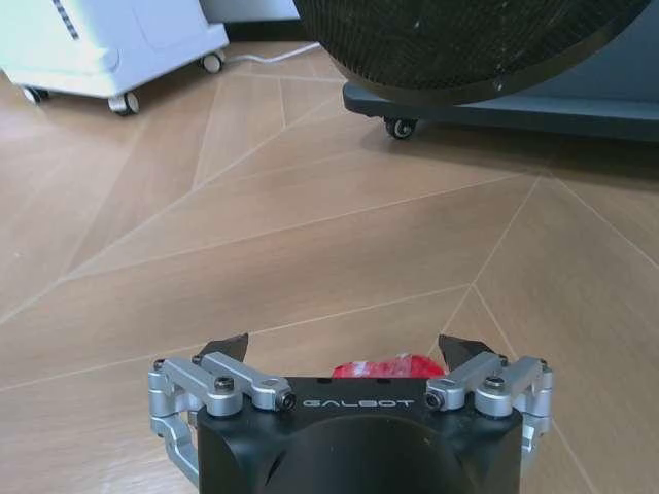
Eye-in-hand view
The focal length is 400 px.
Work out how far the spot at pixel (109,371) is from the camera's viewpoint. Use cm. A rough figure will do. ~35 centimeters
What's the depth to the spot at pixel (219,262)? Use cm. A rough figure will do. ~44 centimeters
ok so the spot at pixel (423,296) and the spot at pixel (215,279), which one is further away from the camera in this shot The spot at pixel (215,279)
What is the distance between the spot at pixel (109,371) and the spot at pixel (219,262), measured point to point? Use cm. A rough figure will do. ~15 centimeters
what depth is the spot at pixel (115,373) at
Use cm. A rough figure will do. ~35 centimeters
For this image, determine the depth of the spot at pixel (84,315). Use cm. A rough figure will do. ~41 centimeters
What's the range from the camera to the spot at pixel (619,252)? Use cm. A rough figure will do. ~37 centimeters
